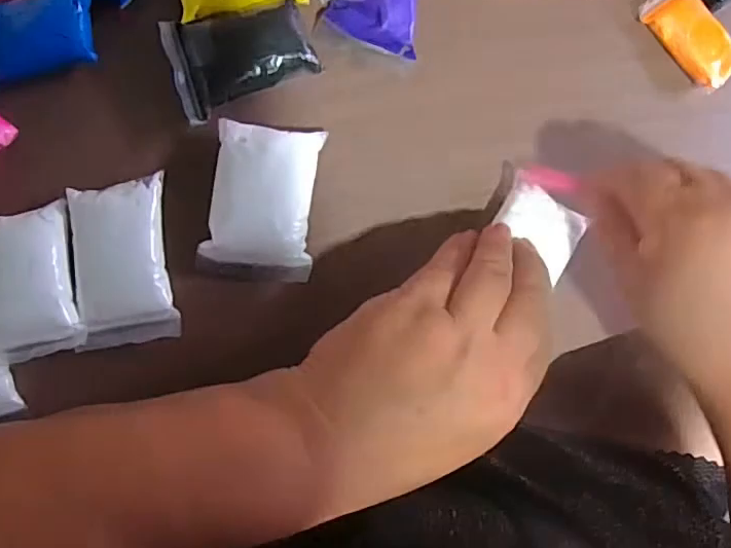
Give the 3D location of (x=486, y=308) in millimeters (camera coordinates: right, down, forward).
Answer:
(48, 14, 246)

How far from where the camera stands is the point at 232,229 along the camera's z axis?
11.18 inches

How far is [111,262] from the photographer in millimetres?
273

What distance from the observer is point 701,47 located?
33.6 centimetres

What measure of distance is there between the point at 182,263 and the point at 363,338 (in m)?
0.11

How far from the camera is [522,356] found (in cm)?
24.2

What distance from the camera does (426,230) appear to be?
12.60 inches

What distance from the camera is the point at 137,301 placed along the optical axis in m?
0.28

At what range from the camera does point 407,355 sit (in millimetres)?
227

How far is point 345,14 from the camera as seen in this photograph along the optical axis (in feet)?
0.98

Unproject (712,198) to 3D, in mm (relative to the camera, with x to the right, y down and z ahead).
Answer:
(141, -34, 232)

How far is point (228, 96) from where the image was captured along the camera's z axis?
0.29m

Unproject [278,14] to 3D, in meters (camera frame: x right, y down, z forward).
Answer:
(-0.046, -0.124, 0.287)
